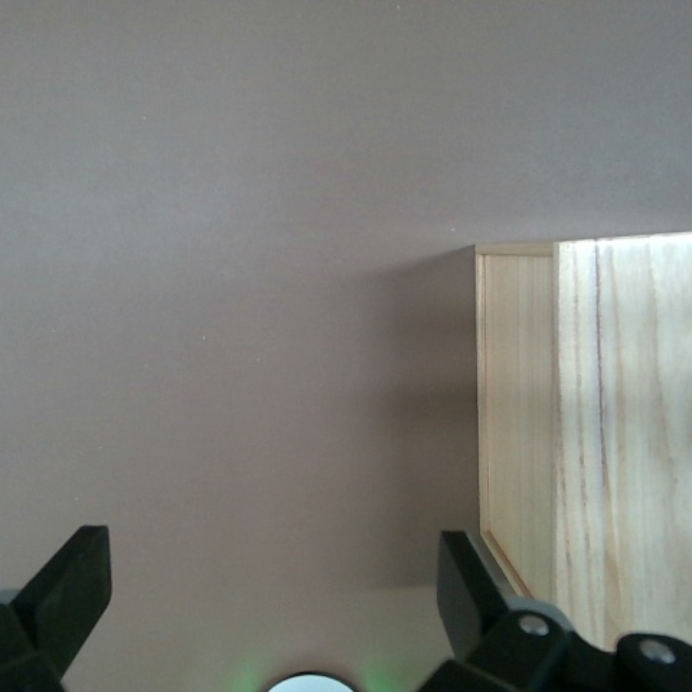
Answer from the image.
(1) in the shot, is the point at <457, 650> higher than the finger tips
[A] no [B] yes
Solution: [A] no
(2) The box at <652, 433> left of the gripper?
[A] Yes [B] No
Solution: [B] No
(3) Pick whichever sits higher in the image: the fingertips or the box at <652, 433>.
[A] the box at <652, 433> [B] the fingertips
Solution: [A] the box at <652, 433>
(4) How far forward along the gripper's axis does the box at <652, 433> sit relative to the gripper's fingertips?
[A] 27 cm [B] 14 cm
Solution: [A] 27 cm
